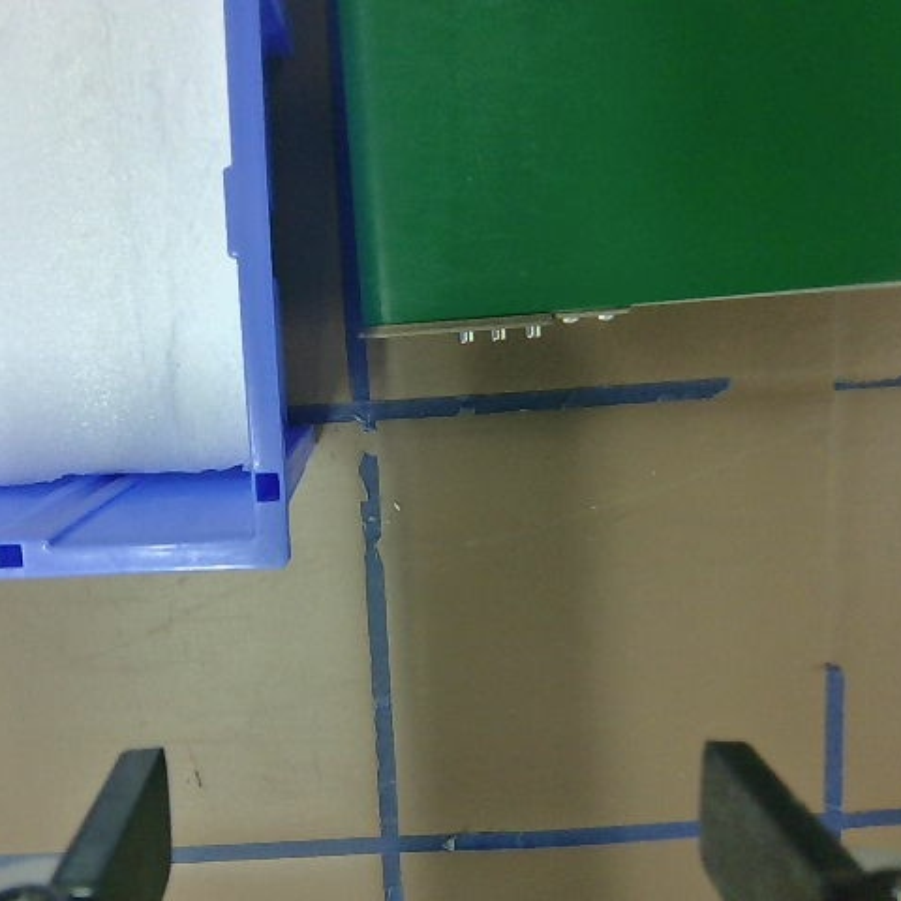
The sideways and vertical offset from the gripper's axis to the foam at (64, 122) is 14.8 cm left and 17.9 cm up.
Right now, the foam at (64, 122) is 34.4 cm from the gripper tips.
